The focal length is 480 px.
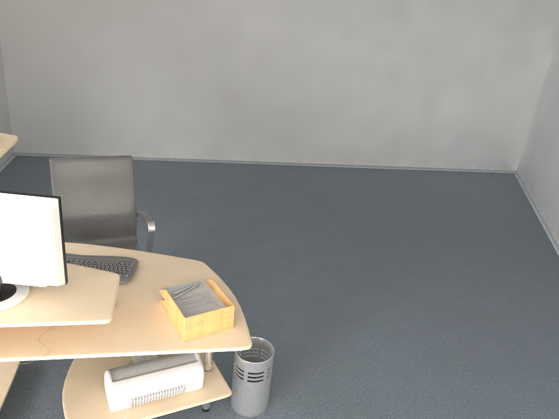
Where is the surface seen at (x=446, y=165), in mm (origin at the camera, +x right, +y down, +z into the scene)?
(2448, -645, 7106)

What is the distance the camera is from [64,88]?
5710mm

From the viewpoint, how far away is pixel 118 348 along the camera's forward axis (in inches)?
75.6

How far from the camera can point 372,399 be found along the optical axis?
9.18ft

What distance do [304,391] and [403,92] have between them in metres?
4.80

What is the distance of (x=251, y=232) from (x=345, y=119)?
8.69 ft

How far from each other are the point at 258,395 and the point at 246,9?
4627mm

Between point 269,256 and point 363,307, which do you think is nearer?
point 363,307

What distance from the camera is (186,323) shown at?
1.97 m

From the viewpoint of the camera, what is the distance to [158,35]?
566 centimetres

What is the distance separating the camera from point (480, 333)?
11.5 ft

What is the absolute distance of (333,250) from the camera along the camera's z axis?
4444 millimetres

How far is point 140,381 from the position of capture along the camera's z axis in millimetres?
2181

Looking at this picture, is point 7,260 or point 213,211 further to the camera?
point 213,211

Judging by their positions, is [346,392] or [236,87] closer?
[346,392]

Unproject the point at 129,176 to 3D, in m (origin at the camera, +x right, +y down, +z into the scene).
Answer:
(-0.96, -0.21, 3.10)

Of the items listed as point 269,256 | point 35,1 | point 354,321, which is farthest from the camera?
point 35,1

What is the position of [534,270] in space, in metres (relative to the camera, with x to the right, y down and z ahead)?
(2.36, 0.57, 4.48)

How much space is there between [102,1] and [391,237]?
4082 mm

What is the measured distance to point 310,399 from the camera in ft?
9.03

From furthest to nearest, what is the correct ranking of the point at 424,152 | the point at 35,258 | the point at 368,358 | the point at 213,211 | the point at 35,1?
1. the point at 424,152
2. the point at 35,1
3. the point at 213,211
4. the point at 368,358
5. the point at 35,258

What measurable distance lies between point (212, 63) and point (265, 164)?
1.48 m

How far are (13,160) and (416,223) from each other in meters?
4.71
